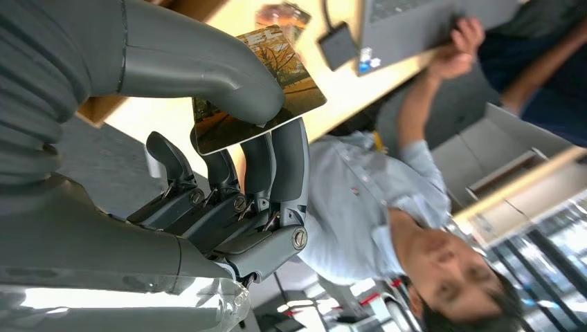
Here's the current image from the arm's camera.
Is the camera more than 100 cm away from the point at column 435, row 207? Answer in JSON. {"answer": false}
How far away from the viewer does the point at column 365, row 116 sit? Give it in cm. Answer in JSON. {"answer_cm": 78.4}
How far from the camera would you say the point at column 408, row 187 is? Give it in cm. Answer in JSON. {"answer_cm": 70.1}
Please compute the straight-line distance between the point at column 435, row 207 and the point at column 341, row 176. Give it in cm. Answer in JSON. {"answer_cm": 23.0}
